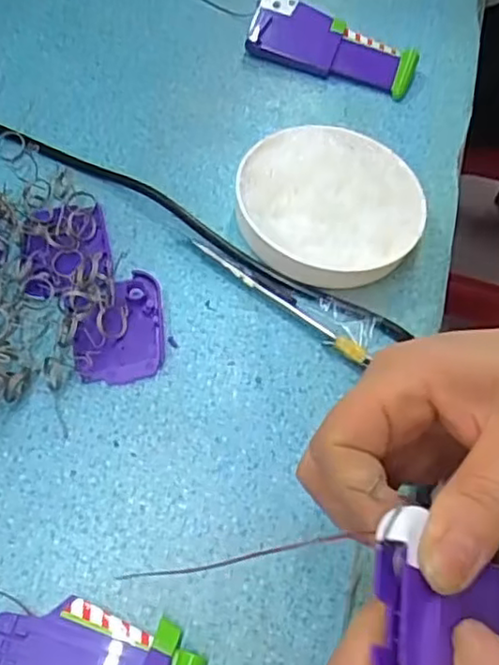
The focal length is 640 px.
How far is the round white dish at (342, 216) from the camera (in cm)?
37.6
